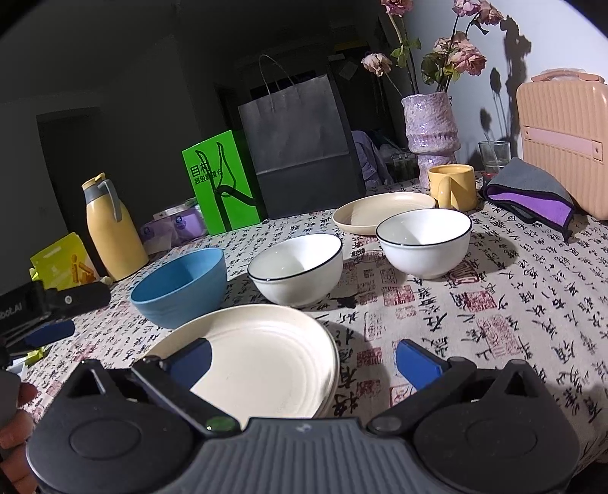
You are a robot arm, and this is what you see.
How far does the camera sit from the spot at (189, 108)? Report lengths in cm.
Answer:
Approximately 252.6 cm.
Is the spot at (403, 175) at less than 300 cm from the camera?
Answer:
Yes.
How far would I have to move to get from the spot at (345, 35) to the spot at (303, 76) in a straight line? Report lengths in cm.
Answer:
Approximately 106.4 cm.
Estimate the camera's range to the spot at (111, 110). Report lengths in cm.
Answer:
Approximately 242.8 cm.
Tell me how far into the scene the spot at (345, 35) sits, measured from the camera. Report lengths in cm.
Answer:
Approximately 281.4 cm.
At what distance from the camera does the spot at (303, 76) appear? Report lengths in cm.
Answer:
Approximately 369.0 cm.
